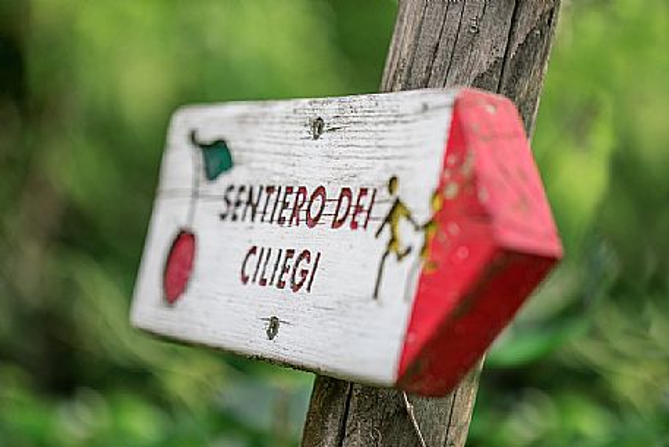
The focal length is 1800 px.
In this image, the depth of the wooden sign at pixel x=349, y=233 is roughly 91 centimeters.
